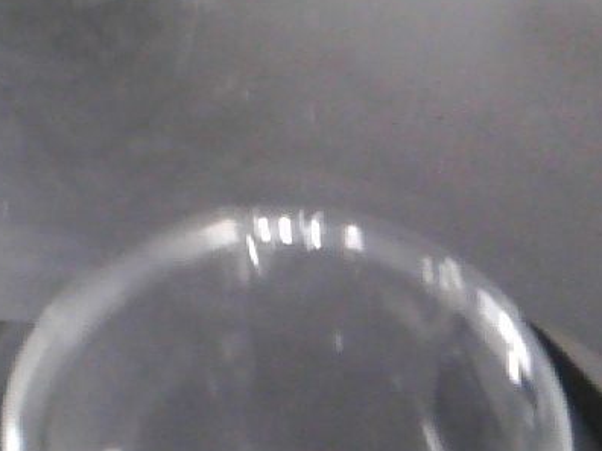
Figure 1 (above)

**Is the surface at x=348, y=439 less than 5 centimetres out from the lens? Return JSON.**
{"result": false}

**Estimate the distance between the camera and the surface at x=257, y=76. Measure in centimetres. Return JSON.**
{"result_cm": 28}

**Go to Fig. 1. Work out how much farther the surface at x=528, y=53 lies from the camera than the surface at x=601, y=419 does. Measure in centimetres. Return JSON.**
{"result_cm": 20}

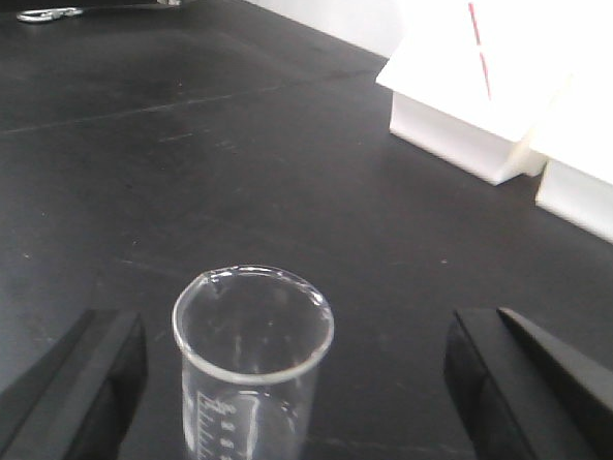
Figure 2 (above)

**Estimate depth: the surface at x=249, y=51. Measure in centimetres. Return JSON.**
{"result_cm": 71}

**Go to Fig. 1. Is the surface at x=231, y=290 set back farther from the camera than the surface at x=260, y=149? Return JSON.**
{"result": false}

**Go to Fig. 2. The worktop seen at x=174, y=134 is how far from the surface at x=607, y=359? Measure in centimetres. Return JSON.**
{"result_cm": 38}

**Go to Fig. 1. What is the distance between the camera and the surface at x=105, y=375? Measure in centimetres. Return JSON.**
{"result_cm": 11}

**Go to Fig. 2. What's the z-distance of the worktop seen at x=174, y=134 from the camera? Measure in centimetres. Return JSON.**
{"result_cm": 47}

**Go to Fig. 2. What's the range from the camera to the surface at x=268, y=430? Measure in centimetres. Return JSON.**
{"result_cm": 18}

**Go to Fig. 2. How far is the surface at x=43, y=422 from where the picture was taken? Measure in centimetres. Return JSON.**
{"result_cm": 7}

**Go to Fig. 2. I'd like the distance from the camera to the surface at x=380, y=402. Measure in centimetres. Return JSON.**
{"result_cm": 26}

